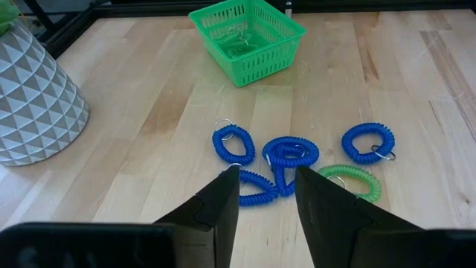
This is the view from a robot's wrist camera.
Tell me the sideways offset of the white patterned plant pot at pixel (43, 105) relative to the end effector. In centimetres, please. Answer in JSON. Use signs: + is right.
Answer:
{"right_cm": -22.8}
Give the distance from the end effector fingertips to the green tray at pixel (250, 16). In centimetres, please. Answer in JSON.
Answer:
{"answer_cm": 37.3}
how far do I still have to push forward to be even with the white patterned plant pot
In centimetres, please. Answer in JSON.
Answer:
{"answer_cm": 16.2}
